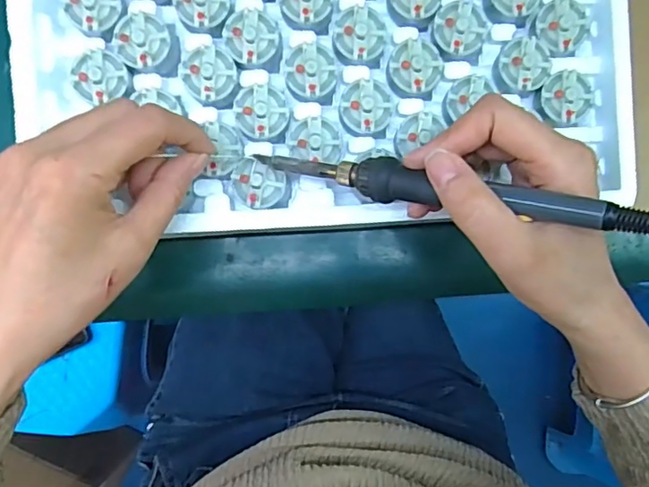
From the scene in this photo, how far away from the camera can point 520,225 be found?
230 mm

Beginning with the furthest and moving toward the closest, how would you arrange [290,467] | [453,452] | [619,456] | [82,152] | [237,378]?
[237,378]
[453,452]
[290,467]
[619,456]
[82,152]

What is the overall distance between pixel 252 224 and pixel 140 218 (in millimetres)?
70

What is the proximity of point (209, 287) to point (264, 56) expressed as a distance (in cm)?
15.1

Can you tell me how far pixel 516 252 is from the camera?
230mm

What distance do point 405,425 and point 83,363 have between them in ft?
1.237

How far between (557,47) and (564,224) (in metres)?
0.139

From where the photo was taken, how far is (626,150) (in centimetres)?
30.1

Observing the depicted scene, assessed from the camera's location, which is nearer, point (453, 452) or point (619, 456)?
point (619, 456)

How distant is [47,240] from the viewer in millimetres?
235

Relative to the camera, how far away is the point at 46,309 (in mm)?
241

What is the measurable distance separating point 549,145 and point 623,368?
128mm

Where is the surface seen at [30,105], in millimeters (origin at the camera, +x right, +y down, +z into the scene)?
(-159, -75, 315)

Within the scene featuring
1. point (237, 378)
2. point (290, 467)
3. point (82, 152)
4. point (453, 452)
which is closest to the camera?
point (82, 152)

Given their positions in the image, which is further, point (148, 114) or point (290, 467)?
point (290, 467)

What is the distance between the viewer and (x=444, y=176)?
0.773 ft

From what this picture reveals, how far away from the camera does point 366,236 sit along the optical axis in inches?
13.98

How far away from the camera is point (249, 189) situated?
0.314 m

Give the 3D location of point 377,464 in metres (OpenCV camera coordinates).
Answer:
(0.039, 0.162, 0.389)

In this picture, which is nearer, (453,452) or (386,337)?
(453,452)

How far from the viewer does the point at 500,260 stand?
0.235m

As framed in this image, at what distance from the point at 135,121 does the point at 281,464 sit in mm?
245

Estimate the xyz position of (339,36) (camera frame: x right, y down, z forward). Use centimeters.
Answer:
(1.0, -11.9, 31.8)
